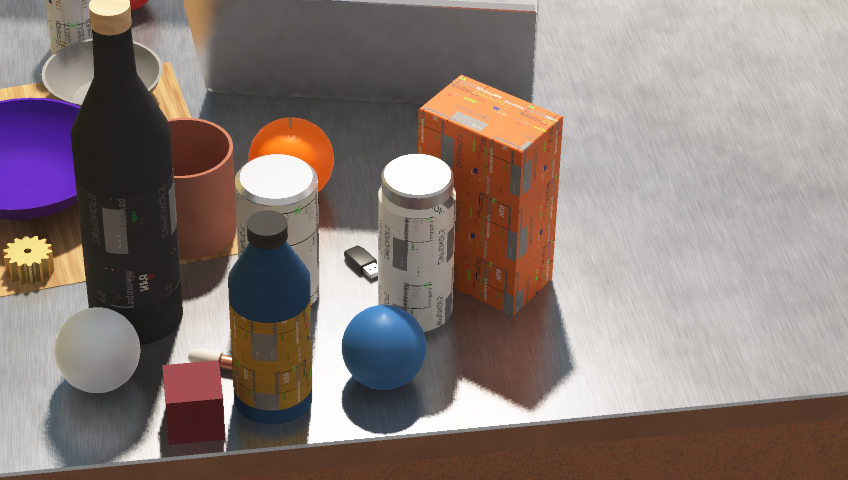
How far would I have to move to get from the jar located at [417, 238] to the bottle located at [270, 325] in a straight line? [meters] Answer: 0.15
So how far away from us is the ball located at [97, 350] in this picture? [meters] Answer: 1.69
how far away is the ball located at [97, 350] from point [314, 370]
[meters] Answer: 0.18
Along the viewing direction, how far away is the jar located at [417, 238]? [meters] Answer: 1.72
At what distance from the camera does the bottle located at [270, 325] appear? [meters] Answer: 1.64
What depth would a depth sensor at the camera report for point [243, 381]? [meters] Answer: 1.69
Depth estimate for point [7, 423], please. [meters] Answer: 1.70
